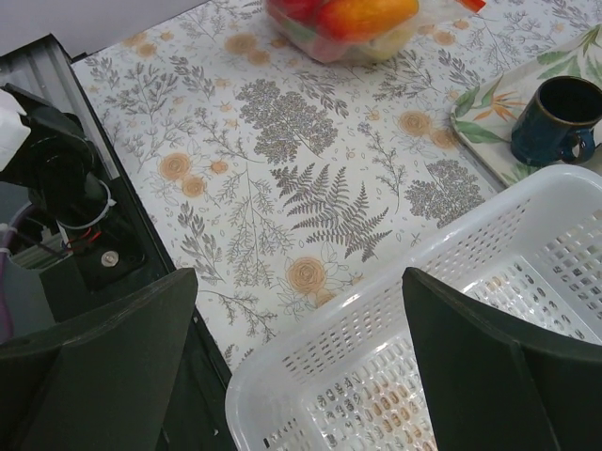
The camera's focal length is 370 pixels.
Work out how far left or right the white slotted basket at (x=335, y=384) is from the claw. Round it. -> My estimate is 3 cm right.
What's the along-axis gap between the gripper tips and the white slotted basket at (x=335, y=384)? Round it. -> 3 cm along the approach axis.
Please report the distance between the fingertips and the dark blue cup at (x=557, y=122). Round it. -> About 34 cm.
